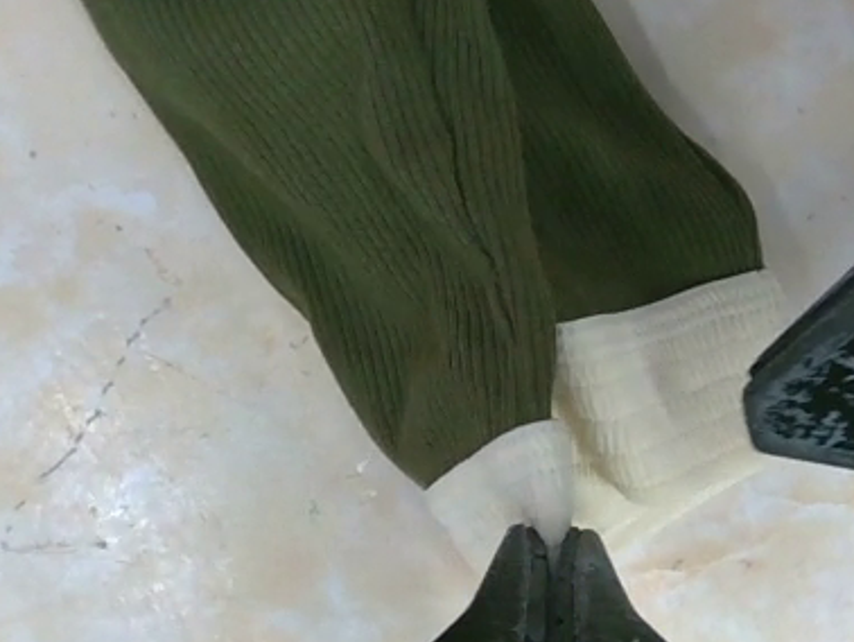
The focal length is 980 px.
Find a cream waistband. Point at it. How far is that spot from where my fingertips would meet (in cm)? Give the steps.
Where the fingertips would meet: at (556, 554), depth ~ 14.9 cm
Cream waistband: at (645, 392), depth ~ 18.1 cm
Forward = object depth - fingertip depth = 18.1 - 14.9 = 3.2 cm
Right of the fingertips ~ 1.6 cm
Down from the fingertips ~ -2.6 cm
Straight-line distance = sqrt(forward**2 + right**2 + down**2) = sqrt(3.2**2 + 1.6**2 + (-2.6)**2) = 4.4 cm
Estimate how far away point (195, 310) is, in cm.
20.8
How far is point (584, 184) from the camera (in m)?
0.191
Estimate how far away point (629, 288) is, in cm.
18.9
